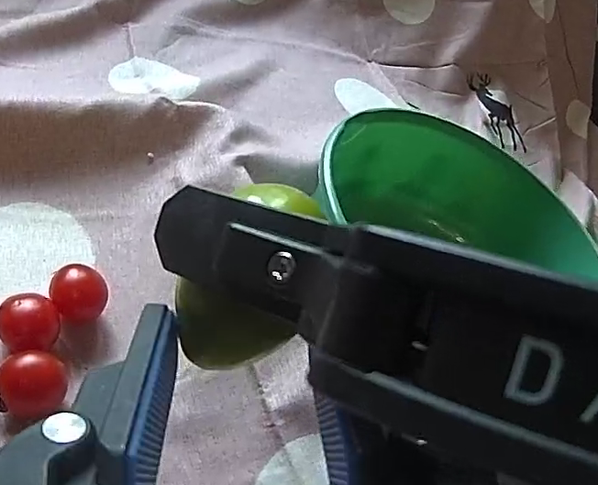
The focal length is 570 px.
> I'm wondering how far the surface at <141, 463> is from the surface at <521, 225>. Give it in centimeters.
approx 35.1 cm
> Where along the depth axis is the surface at <547, 36>, counting from the camera (centimeters)?
The surface at <547, 36> sits about 62.7 cm away.
> Is the separation between the surface at <85, 335> and the camera under 20 cm?
No.
> I'd like the distance from the camera to the surface at <141, 463>. Give it in centimeters.
It's about 7.7 cm away.
> How far does the surface at <521, 225> lie from the point of view of this shot (centimeters)?
I'd say 37.6 cm.
> How far away does the surface at <19, 192> sit from the point where this was shot (centimeters)?
Estimated at 27.9 cm.
> Is the surface at <37, 362> set back farther from the camera than the surface at <515, 249>?
No.
